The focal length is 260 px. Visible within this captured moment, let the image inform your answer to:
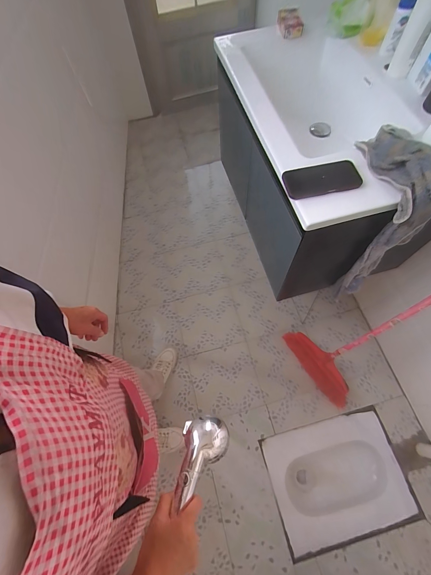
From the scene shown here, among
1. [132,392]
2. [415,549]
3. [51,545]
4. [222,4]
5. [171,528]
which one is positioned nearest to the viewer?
[51,545]

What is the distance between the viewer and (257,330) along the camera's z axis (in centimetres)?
131.8

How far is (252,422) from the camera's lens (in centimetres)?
116.4

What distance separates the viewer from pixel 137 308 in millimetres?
1395

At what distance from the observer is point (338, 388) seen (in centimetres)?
112.4

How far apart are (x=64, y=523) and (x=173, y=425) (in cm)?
108.4

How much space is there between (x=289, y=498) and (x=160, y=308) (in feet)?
3.362

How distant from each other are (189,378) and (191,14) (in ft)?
5.968

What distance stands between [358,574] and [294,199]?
52.29 inches

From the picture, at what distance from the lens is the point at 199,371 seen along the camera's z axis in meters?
1.262

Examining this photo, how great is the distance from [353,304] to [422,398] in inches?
19.03

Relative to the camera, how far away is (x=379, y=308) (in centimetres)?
119.5

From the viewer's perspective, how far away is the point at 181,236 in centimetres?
155.1

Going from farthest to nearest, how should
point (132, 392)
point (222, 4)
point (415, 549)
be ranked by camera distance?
1. point (222, 4)
2. point (415, 549)
3. point (132, 392)

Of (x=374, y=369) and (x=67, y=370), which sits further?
(x=374, y=369)

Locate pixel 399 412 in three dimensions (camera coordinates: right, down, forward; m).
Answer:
(0.797, 0.538, 1.131)

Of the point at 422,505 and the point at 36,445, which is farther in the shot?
the point at 422,505

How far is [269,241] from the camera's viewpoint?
1.399 meters

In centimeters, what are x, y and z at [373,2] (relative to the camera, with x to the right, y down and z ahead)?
(44.6, -80.1, 73.7)

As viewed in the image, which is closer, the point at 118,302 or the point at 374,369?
the point at 374,369

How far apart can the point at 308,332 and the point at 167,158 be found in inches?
60.23

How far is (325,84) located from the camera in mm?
860

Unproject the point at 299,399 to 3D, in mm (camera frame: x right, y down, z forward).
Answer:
(389, 516, 1212)
